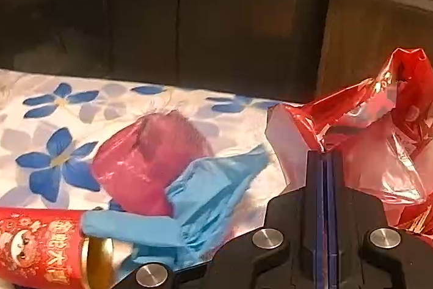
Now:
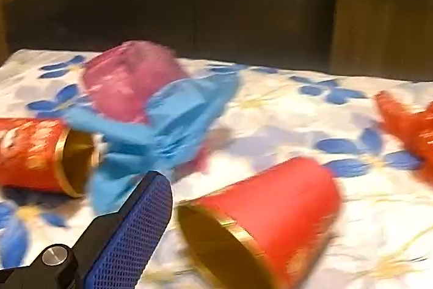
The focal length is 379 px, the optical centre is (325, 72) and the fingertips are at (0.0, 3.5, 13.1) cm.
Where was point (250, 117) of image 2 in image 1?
[269, 178]
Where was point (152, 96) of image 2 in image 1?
[173, 181]
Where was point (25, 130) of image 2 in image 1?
[37, 234]
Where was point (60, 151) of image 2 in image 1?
[83, 266]
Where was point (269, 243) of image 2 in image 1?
out of view
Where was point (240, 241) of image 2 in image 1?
out of view
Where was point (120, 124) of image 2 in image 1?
[143, 220]
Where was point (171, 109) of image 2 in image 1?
[196, 195]
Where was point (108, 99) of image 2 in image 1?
[124, 188]
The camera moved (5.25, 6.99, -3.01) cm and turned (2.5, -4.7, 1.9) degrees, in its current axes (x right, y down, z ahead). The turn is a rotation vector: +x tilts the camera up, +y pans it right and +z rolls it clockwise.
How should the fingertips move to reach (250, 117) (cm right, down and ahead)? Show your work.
Same point in image 1: (269, 178)
Lens distortion: small
Corrected for the turn = (269, 178) rotated by (-2.5, 4.7, -1.9) degrees = (304, 196)
Disparity in y = 196 − 117 = 79 px
Pixels from centre = 196 − 72 = 124 px
Depth = (focal length × move down − pixels from centre × move ahead) / disparity = (379 × 6.99 − 124 × (-3.01)) / 79 = (2649.21 − (-373.24)) / 79 = 3022.45 / 79 = 38.3 cm
Right of the camera = (x − centre x) × depth / focal length = (250 − 325) × 38.3 / 379 = -7.6 cm
Down from the camera = (y − centre y) × depth / focal length = (117 − 72) × 38.3 / 379 = 4.5 cm
From the fingertips = (right, down, depth) − fingertips = (-7.6, 4.5, 38.3) − (0.0, 3.5, 13.1) = (-7.6, 1.0, 25.2) cm
Would closing now pinch that exact spot? no
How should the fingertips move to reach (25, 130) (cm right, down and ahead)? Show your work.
Same point in image 1: (37, 234)
Lens distortion: too large to triangulate
Depth ≈ 20.1 cm
Right of the camera ≈ -21.0 cm
Down from the camera ≈ 4.0 cm
From the fingertips = (right, down, depth) − fingertips = (-21.0, 4.0, 20.1) − (0.0, 3.5, 13.1) = (-21.0, 0.5, 7.0) cm
Would closing now pinch that exact spot? no
